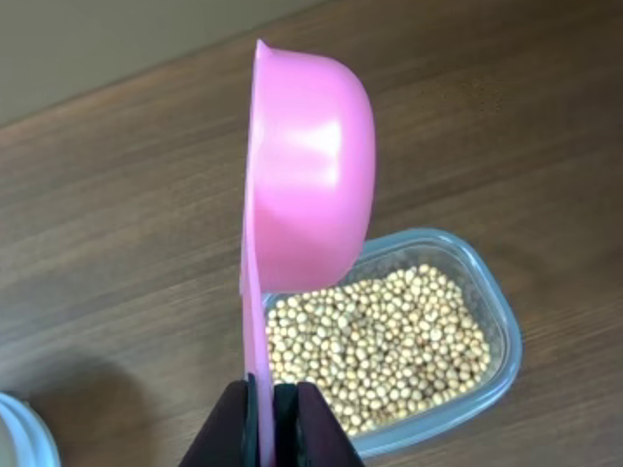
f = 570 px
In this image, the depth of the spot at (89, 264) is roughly 472 millimeters.
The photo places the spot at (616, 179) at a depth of 457 millimeters.
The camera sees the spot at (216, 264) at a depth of 461 millimeters.
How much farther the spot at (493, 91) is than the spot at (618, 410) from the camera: 112 millimeters.
